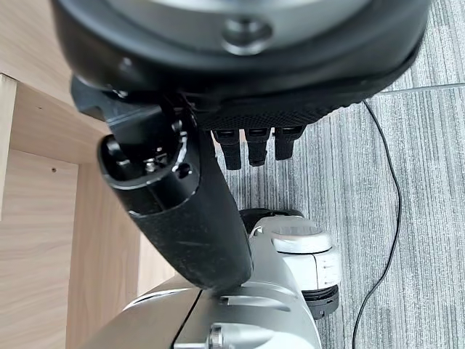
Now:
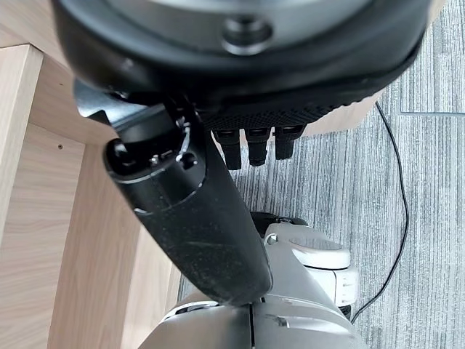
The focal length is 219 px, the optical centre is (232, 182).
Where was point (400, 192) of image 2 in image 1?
[390, 171]
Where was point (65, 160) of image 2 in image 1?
[60, 182]
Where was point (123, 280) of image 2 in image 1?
[129, 292]
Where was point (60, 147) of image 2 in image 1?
[54, 170]
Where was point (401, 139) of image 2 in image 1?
[384, 118]
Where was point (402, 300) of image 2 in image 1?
[406, 278]
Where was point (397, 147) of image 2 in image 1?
[380, 128]
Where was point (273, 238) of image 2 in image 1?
[259, 230]
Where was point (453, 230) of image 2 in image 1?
[448, 202]
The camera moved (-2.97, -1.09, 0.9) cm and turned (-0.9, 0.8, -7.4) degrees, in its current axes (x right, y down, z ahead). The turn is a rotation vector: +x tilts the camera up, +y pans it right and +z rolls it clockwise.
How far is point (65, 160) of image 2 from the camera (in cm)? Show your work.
Match in image 1: (60, 182)
Lens distortion: small
Without the rotation = (60, 182) rotated by (0.9, -0.8, 7.4) degrees = (57, 156)
Shift in x = 57 - 65 = -8 px, too small to triangulate
Depth by eye ≈ 55.5 cm
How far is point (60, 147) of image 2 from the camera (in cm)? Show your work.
Match in image 1: (54, 170)
Lens distortion: small
Without the rotation = (54, 170) rotated by (0.9, -0.8, 7.4) degrees = (52, 143)
Shift in x = 52 - 60 = -8 px, too small to triangulate
Depth by eye ≈ 53.8 cm
